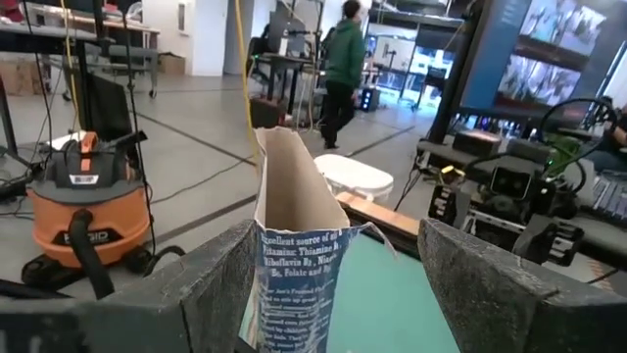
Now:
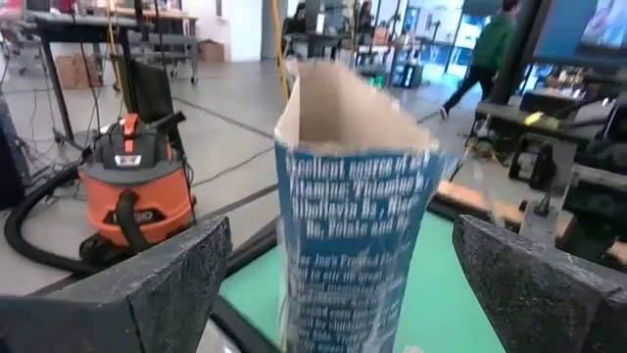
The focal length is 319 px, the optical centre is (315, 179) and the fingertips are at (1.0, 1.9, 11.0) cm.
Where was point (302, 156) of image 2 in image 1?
[270, 237]
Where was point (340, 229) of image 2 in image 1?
[291, 274]
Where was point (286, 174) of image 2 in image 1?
[261, 243]
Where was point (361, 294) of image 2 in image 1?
[303, 311]
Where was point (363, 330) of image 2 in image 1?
[305, 334]
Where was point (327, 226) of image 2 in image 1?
[284, 272]
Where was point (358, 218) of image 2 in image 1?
[301, 267]
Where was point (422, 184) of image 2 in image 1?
[338, 248]
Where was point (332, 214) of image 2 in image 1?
[287, 265]
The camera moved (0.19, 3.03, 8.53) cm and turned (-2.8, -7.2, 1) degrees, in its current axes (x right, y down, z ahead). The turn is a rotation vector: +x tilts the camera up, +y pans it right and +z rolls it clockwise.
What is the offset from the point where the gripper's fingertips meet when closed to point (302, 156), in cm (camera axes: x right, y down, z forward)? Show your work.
In image 1: (270, 237)
Lens distortion: small
With the camera's turn undone = (270, 237) rotated by (2.8, 7.2, -1) degrees = (311, 221)
Disparity in y = 221 − 156 = 65 px
Pixels from centre = 221 − 179 = 42 px
Depth = (focal length × move down − pixels from centre × move ahead) ÷ disparity = (319 × 3.03 − 42 × 8.53) ÷ 65 = (966.57 − 358.26) ÷ 65 = 608.31 ÷ 65 = 9.4 cm
Right of the camera = (x − centre x) × depth ÷ focal length = (302 − 315) × 9.4 ÷ 319 = -0.4 cm
Down from the camera = (y − centre y) × depth ÷ focal length = (156 − 179) × 9.4 ÷ 319 = -0.7 cm
From the fingertips = (right, down, depth) − fingertips = (-0.4, -0.7, 9.4) − (1.0, 1.9, 11.0) = (-1.4, -2.6, -1.6) cm
Between the fingers? no
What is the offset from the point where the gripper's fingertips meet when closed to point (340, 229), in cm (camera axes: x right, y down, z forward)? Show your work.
In image 1: (291, 274)
Lens distortion: small
With the camera's turn undone = (291, 274) rotated by (2.8, 7.2, -1) degrees = (333, 257)
Disparity in y = 257 − 229 = 28 px
Pixels from centre = 257 − 179 = 78 px
Depth = (focal length × move down − pixels from centre × move ahead) ÷ disparity = (319 × 3.03 − 78 × 8.53) ÷ 28 = (966.57 − 665.34) ÷ 28 = 301.23 ÷ 28 = 10.8 cm
Right of the camera = (x − centre x) × depth ÷ focal length = (340 − 315) × 10.8 ÷ 319 = 0.8 cm
Down from the camera = (y − centre y) × depth ÷ focal length = (229 − 179) × 10.8 ÷ 319 = 1.7 cm
From the fingertips = (right, down, depth) − fingertips = (0.8, 1.7, 10.8) − (1.0, 1.9, 11.0) = (-0.2, -0.2, -0.2) cm
Between the fingers? yes
